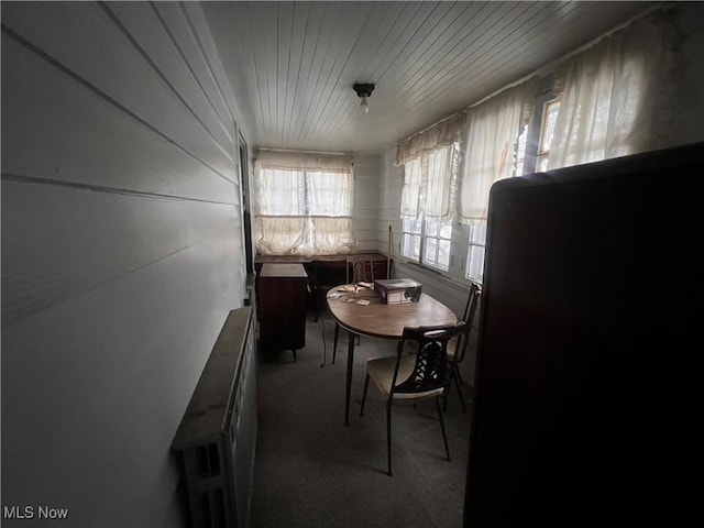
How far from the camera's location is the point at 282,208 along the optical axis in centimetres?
428

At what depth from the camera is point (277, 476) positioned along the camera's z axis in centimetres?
153

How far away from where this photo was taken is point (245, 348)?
4.24 ft

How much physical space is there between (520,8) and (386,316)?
71.1 inches

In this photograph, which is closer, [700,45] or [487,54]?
[700,45]

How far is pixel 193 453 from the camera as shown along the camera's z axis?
2.33ft

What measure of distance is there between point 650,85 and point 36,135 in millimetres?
2061

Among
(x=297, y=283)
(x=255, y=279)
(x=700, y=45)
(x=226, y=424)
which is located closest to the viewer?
(x=226, y=424)

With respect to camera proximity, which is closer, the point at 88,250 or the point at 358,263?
the point at 88,250

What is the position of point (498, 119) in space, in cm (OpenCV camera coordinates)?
(113, -112, 205)

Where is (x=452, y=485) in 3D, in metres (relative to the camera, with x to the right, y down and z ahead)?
(0.57, 1.25, 1.50)

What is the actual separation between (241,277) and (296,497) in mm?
1555

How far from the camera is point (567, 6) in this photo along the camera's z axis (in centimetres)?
119

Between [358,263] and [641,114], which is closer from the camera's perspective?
[641,114]

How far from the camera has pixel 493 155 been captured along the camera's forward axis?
211 cm

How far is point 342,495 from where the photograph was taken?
56.7 inches

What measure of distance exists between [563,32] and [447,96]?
91cm

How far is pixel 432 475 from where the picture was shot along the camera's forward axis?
1563 mm

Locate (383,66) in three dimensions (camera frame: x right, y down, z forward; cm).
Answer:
(20, -128, 173)

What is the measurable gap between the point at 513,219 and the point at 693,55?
142 centimetres

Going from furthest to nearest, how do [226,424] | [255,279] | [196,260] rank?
[255,279]
[196,260]
[226,424]

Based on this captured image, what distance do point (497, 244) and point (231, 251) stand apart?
5.15 feet

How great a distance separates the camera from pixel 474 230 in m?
2.45
